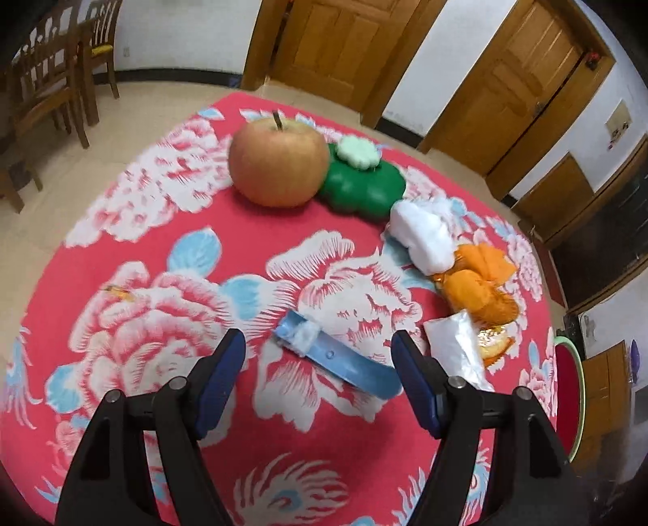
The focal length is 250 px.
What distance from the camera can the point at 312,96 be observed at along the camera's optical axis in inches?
60.88

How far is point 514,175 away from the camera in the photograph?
5.119 feet

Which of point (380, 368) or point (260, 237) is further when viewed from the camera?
point (260, 237)

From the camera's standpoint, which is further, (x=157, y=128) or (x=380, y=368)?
(x=157, y=128)

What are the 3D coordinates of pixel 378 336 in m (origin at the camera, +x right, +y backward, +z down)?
(0.037, -0.155, 0.044)

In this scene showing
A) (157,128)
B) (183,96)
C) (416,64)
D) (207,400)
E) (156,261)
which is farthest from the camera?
(183,96)

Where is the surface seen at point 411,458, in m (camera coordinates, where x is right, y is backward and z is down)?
(0.058, -0.117, 0.122)

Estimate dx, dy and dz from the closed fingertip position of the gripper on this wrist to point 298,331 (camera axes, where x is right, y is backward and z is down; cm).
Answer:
(-1.2, -0.2, 0.0)

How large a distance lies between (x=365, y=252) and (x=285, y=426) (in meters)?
0.133

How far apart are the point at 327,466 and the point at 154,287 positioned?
142 mm

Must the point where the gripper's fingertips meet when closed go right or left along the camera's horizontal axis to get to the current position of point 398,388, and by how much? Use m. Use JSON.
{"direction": "right", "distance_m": 0.045}

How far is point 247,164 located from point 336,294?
100 mm

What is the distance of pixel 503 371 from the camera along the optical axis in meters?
0.175

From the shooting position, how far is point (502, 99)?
47.69 inches

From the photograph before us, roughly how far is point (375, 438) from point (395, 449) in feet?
0.058

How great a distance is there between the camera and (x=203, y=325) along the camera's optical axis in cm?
12.3

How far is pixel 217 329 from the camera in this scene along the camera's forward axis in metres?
0.125

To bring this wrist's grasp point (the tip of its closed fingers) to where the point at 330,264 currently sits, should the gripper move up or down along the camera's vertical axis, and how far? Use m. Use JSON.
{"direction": "up", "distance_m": 0.038}

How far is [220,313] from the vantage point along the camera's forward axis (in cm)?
13.0

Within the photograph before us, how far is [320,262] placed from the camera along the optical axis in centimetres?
16.9

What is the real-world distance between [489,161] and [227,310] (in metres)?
2.495

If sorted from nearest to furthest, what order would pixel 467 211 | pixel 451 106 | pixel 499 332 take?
pixel 499 332
pixel 467 211
pixel 451 106

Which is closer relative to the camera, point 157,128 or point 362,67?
point 157,128

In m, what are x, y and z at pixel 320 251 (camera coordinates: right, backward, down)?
(-0.001, -0.174, -0.012)

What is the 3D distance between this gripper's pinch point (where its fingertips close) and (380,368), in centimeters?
4.1

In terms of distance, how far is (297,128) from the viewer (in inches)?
5.63

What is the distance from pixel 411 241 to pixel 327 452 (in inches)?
5.92
